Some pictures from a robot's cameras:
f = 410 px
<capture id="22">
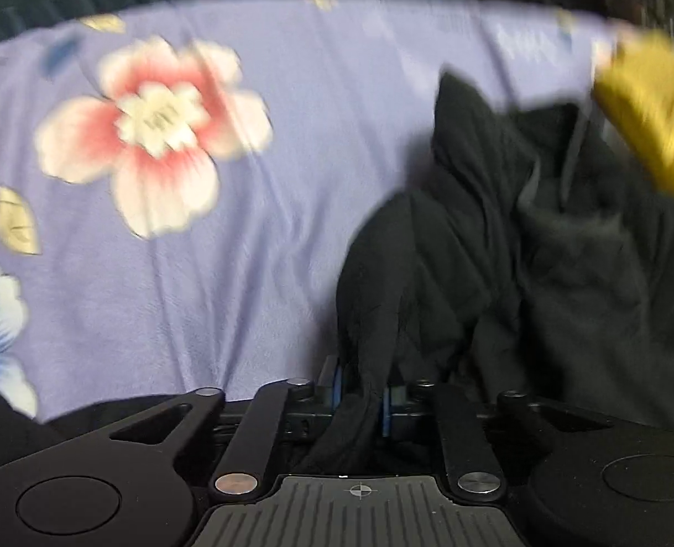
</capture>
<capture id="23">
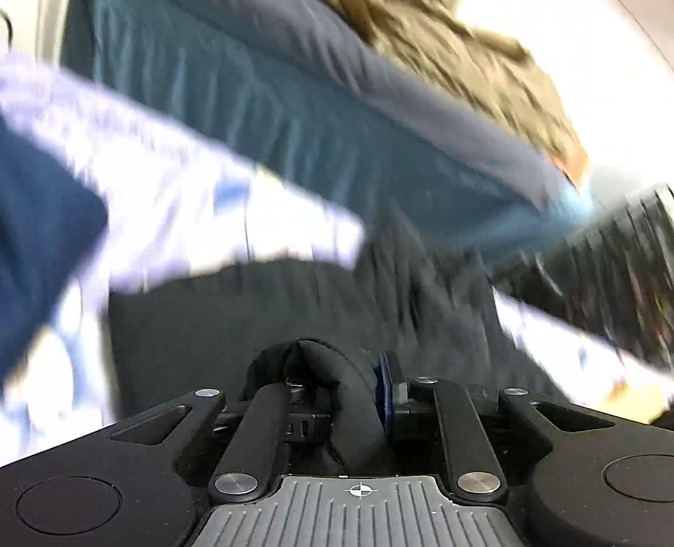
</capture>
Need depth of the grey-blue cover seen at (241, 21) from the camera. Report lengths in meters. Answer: 0.714
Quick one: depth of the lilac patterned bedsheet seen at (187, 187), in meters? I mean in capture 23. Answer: 0.345
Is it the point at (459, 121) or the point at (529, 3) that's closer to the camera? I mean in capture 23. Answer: point at (459, 121)
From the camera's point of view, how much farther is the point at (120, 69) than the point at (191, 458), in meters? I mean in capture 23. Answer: 0.760
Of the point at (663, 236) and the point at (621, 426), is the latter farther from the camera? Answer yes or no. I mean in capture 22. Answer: No
